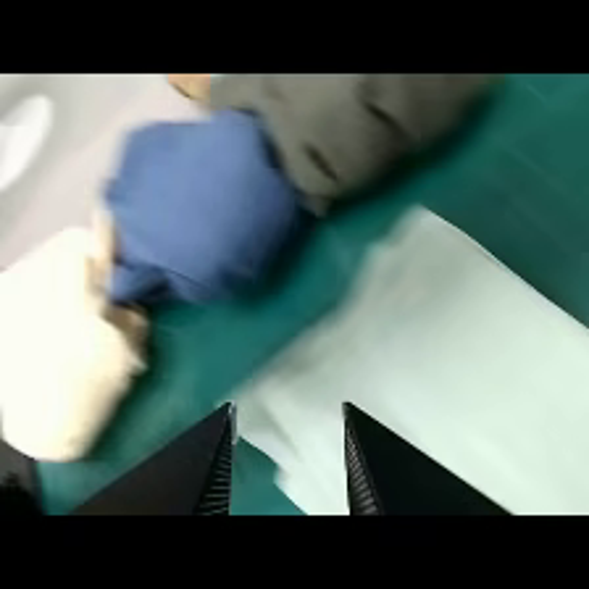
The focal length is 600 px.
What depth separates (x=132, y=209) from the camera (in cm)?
42.9

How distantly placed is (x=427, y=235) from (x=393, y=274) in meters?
0.034

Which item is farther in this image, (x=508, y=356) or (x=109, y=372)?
(x=109, y=372)

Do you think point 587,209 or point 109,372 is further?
point 109,372

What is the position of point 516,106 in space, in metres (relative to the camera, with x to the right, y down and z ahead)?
(0.171, -0.145, 0.396)

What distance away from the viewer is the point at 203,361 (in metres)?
0.485

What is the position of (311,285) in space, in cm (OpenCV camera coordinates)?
(4.1, -3.1, 44.3)

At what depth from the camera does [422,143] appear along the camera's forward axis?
42.0 centimetres

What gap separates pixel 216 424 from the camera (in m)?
0.149

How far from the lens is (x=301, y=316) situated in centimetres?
44.0

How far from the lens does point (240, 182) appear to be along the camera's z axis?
41.0cm

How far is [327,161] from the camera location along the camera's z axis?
16.28 inches

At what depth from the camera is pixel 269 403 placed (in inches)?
16.85

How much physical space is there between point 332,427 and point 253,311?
12.1 centimetres

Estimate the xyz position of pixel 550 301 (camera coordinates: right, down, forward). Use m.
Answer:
(0.166, -0.015, 0.339)

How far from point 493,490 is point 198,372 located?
0.244m

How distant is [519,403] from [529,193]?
134 mm

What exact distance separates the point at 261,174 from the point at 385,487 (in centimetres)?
32.3

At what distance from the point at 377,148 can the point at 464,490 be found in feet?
1.111

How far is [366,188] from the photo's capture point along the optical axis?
1.458ft
